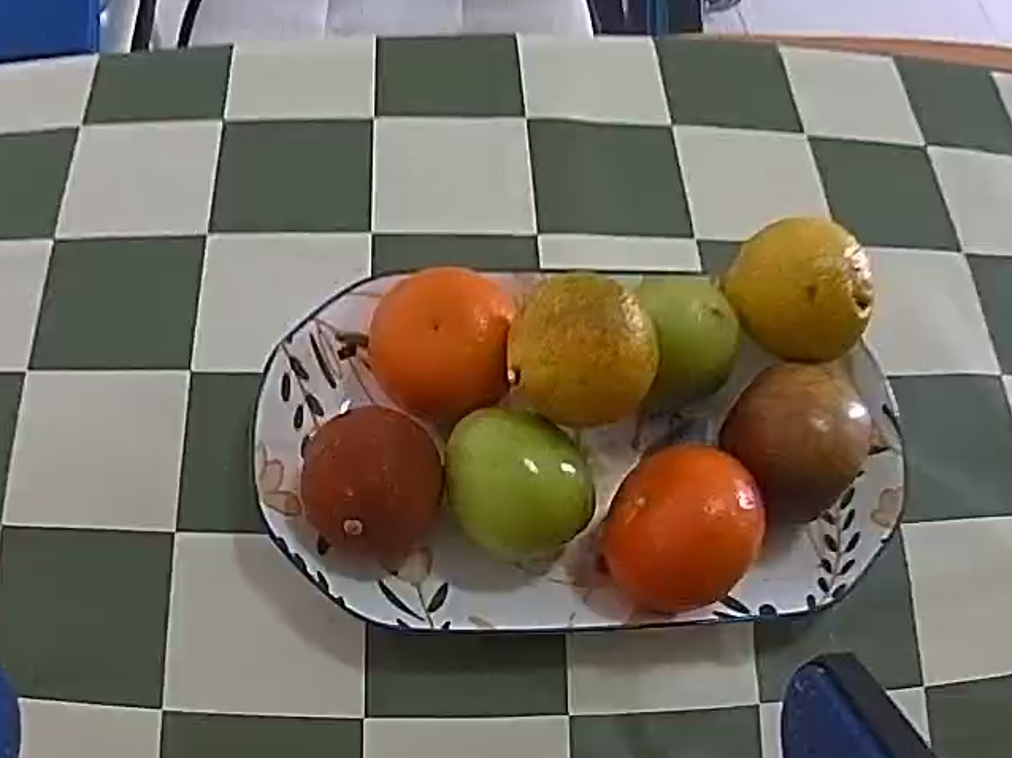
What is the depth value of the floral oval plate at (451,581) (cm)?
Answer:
roughly 37.2 cm
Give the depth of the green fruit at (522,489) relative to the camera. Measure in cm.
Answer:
roughly 34.1 cm
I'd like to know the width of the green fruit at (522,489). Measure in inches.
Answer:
roughly 2.0 in
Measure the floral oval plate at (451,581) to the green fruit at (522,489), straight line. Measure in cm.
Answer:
roughly 5.5 cm
